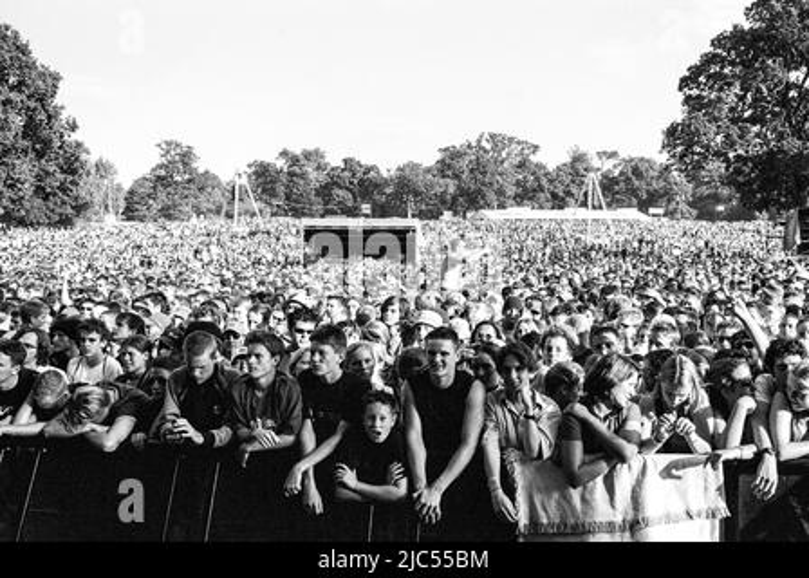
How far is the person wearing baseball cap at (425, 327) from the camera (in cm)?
855.9
